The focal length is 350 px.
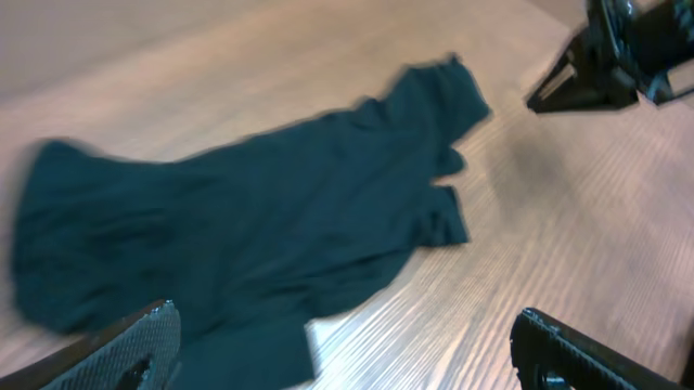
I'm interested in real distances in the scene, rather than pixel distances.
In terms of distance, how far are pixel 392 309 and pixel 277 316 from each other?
0.370 ft

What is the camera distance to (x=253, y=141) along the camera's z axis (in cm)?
40.2

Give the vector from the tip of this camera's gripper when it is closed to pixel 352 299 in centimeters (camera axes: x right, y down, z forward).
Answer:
(0.5, 6.8, 25.0)

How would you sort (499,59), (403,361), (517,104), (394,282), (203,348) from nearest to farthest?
(203,348), (403,361), (394,282), (517,104), (499,59)

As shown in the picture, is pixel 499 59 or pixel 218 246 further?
pixel 499 59

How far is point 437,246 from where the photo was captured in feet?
1.293

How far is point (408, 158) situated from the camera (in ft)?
1.455

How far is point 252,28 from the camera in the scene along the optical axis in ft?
1.665

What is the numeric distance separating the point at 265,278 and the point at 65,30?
403mm

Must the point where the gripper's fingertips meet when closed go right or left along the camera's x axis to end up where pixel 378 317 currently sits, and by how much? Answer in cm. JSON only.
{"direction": "right", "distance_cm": 3.1}

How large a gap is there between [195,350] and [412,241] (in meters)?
0.233

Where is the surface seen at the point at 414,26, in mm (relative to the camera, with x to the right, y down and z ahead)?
(110, -282, 581)

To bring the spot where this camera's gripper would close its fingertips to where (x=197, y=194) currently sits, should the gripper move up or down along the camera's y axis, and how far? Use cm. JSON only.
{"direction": "up", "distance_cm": 3.6}

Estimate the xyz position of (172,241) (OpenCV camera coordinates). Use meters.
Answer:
(-0.162, 0.041, 0.324)

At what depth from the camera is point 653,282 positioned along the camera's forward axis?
0.427 meters

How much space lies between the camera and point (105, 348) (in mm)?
67

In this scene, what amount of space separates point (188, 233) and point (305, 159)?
145 millimetres

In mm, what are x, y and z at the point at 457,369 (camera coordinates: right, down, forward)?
(104, 166, 335)

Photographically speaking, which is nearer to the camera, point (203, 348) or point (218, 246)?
point (203, 348)

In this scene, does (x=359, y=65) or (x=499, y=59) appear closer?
(x=359, y=65)

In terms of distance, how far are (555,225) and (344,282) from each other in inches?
11.16

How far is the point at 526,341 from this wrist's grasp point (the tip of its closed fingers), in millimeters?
47

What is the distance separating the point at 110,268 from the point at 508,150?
484 mm

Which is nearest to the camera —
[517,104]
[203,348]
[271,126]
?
[203,348]

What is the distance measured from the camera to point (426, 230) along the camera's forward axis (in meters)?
0.384

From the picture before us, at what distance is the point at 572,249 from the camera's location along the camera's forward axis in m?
0.428

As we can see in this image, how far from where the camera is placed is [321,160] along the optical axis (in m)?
0.403
